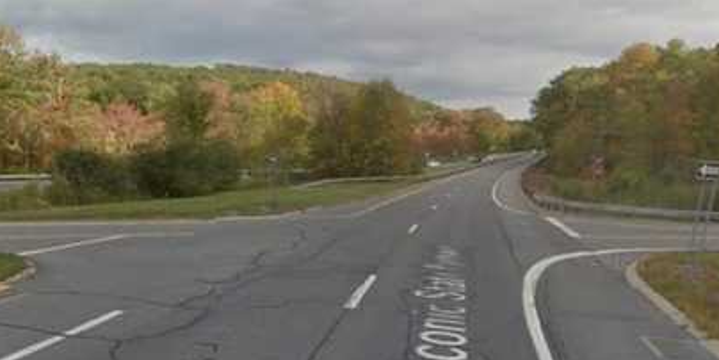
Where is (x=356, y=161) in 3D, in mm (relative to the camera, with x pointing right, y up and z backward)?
(-37, 1816, -61910)

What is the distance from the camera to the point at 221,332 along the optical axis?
720 cm

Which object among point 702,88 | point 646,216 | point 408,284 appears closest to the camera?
point 408,284

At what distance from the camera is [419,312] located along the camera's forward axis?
817 cm

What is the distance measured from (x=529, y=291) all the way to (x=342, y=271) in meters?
3.72

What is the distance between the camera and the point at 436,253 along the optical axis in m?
14.2

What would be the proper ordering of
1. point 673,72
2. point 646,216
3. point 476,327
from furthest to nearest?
point 673,72 > point 646,216 > point 476,327

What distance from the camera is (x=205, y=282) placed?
1056 cm

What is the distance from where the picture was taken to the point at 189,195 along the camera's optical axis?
128ft

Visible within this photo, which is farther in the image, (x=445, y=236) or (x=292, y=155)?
(x=292, y=155)

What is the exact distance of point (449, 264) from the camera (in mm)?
12649

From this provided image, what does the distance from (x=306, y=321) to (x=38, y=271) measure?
23.6 feet

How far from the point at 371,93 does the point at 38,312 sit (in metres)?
56.7

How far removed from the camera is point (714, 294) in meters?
9.86

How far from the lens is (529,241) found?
1758 cm

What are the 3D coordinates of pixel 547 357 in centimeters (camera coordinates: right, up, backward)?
(210, -198, -616)

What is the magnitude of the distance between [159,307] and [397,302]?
3.44 metres

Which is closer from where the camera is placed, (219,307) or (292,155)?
(219,307)

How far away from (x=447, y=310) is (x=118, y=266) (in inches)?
297

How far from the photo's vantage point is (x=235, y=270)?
11.8m

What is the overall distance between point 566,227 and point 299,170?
42.6 m

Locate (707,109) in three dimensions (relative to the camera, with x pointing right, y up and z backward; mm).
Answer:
(20129, 4106, -31846)

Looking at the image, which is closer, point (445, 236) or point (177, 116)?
point (445, 236)
